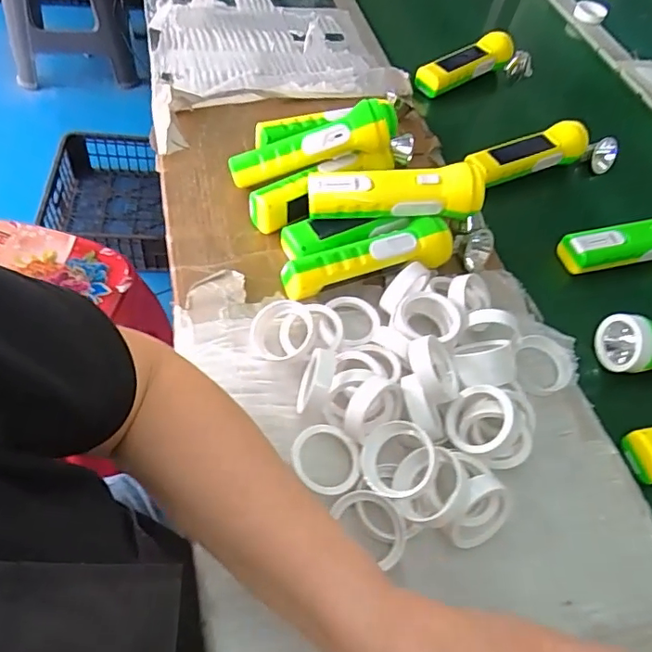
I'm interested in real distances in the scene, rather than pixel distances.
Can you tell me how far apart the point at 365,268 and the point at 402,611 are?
0.29m

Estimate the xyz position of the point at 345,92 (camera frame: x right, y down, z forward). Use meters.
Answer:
(0.023, -0.285, 0.641)

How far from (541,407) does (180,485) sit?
304 millimetres

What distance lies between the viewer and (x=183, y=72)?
630 millimetres

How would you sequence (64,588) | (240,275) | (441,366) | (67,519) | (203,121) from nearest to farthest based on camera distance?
1. (64,588)
2. (67,519)
3. (441,366)
4. (240,275)
5. (203,121)

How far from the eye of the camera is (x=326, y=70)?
65.3 cm

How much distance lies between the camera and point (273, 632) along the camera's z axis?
33.9cm

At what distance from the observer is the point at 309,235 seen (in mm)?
494

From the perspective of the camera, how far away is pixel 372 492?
36.9cm

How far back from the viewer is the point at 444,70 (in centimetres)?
64.7

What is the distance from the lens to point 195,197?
53.3 cm

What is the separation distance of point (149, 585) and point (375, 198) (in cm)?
35.4

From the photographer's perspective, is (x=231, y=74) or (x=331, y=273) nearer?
(x=331, y=273)

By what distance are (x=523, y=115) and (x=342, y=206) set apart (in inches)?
23.23

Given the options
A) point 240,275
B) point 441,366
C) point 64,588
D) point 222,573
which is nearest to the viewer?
point 64,588

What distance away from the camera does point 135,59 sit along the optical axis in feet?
4.97

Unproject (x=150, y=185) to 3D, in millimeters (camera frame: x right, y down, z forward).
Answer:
(-518, -417, 1541)

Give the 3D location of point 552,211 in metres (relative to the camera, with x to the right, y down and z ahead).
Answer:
(0.259, -0.132, 0.618)

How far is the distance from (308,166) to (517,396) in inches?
11.30

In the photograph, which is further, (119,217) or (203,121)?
(119,217)

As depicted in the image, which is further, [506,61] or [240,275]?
[506,61]

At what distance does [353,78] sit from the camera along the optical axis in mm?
649

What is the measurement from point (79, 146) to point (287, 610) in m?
1.43
